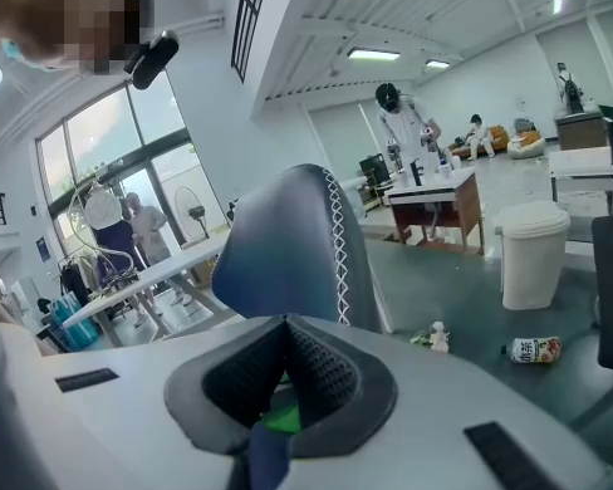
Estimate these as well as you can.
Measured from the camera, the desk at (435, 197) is 3.7 ft away.
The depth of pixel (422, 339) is 2.4 ft.
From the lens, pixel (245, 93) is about 8.7 ft away.
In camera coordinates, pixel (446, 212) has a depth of 4.5 ft.
